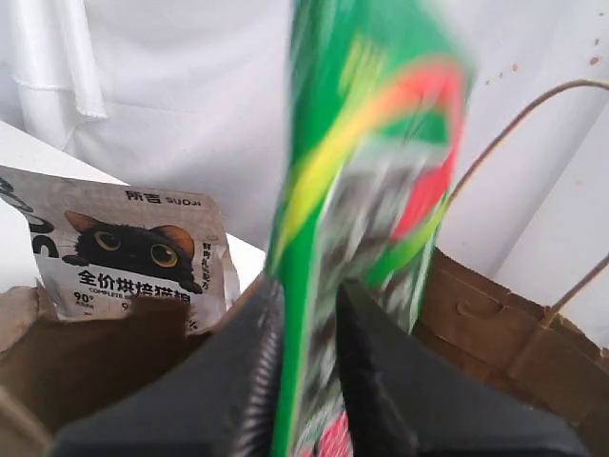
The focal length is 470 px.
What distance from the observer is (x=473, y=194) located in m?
0.64

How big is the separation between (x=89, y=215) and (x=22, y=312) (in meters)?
0.11

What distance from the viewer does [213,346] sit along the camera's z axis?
0.08 meters

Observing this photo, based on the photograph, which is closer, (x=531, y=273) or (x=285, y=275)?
(x=285, y=275)

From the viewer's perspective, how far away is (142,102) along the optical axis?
82.7 cm

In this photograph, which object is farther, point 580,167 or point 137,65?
point 137,65

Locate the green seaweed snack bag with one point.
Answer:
(371, 161)

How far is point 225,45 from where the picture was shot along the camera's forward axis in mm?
714

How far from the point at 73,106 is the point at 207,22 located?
1.070ft

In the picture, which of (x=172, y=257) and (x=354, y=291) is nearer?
(x=354, y=291)

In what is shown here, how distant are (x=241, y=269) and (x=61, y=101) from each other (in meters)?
0.50

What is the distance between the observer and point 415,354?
79 millimetres

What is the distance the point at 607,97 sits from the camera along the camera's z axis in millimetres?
520

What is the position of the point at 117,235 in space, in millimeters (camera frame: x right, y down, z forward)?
(-166, 25, 420)

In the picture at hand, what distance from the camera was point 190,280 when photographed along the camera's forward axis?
1.457ft

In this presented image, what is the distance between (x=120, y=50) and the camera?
2.610ft

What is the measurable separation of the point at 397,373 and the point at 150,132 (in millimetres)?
839

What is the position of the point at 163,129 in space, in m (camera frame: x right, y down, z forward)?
(-0.248, -0.138, 0.832)
